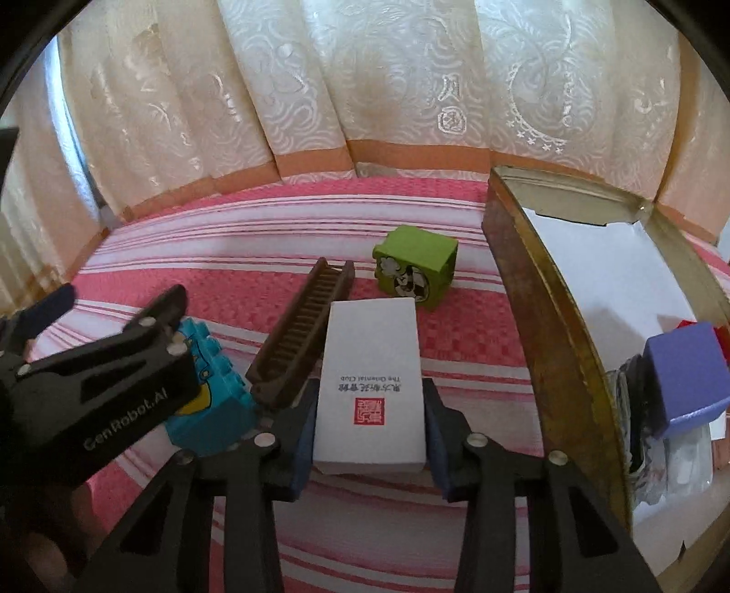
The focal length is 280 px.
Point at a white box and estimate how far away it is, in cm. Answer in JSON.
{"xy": [368, 429], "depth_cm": 9.4}
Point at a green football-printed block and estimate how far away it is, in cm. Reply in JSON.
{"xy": [414, 260], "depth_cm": 14.5}
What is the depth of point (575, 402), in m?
0.08
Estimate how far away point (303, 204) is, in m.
0.26
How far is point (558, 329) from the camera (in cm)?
10.0
